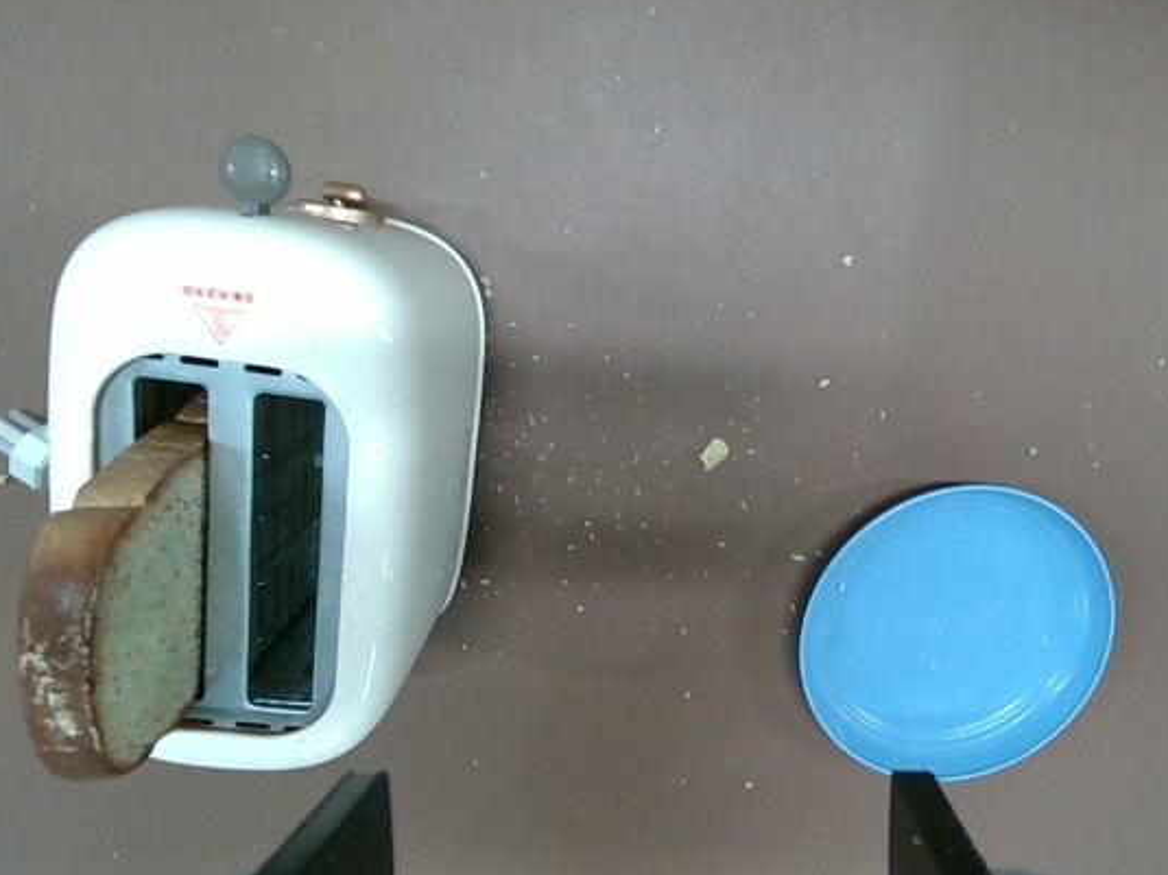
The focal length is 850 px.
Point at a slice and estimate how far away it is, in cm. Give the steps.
Position in the image: (114, 574)
Opposite edges: (106, 774), (116, 458)
Size in the image = sqrt((116 - 106)^2 + (774 - 458)^2) = 316 px
Physical size ≈ 10.3 cm
Distance = focal length * physical size / size in the image = 850 * 10.3 / 316 = 27.7 cm
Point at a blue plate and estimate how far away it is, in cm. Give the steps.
Position in the image: (959, 625)
Opposite edges: (802, 631), (1112, 631)
Size in the image = 1112 - 802 = 310 px
Physical size ≈ 19.5 cm
Distance = focal length * physical size / size in the image = 850 * 19.5 / 310 = 53.5 cm
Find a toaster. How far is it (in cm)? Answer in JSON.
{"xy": [324, 324], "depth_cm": 29.8}
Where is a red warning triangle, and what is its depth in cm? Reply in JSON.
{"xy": [221, 319], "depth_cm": 29.4}
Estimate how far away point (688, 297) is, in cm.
46.7
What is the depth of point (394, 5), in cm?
41.6
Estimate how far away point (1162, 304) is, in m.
0.492
